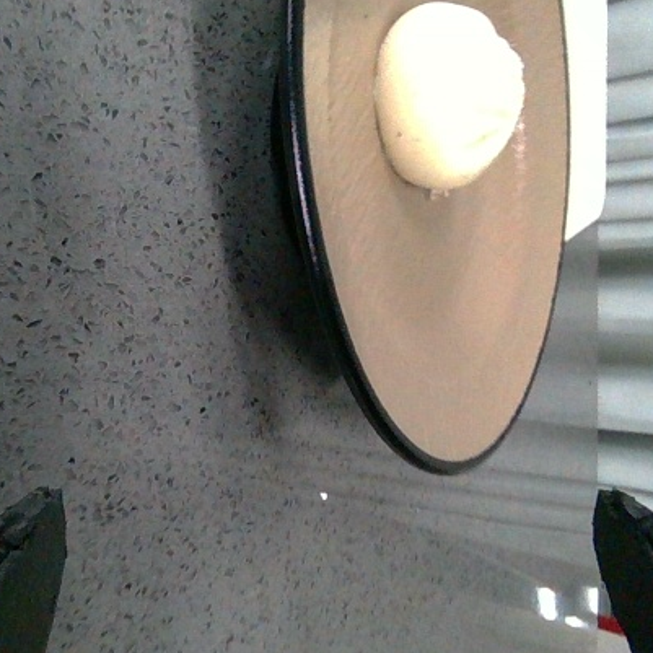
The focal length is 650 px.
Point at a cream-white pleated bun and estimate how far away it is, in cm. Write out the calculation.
Pixel: (450, 75)
Edges: (449, 4), (449, 188)
Apparent size = 188 - 4 = 184 px
Physical size ~ 5.4 cm
Depth = focal length * physical size / apparent size = 650 * 5.4 / 184 = 19.1 cm
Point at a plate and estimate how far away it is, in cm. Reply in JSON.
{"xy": [435, 290], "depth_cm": 24.9}
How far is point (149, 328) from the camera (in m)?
0.166
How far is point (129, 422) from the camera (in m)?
0.163
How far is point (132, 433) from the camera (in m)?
0.164
